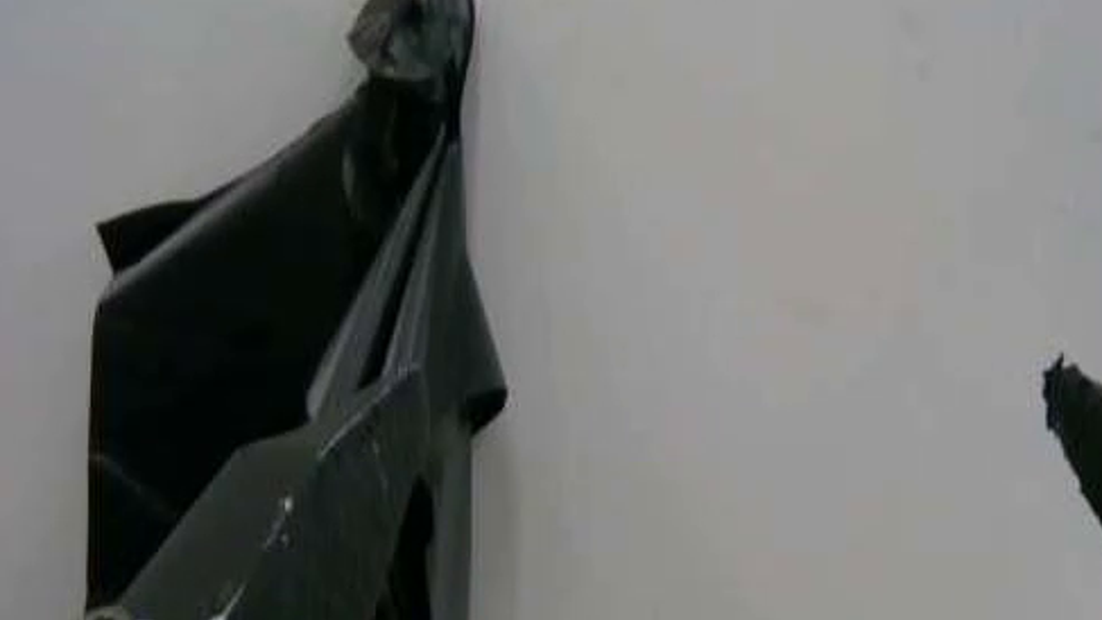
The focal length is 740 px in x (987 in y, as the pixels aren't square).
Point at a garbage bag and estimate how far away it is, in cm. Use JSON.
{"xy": [295, 365], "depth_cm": 40.5}
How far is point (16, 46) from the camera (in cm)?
42.6
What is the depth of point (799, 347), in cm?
44.4
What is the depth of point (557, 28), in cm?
42.2
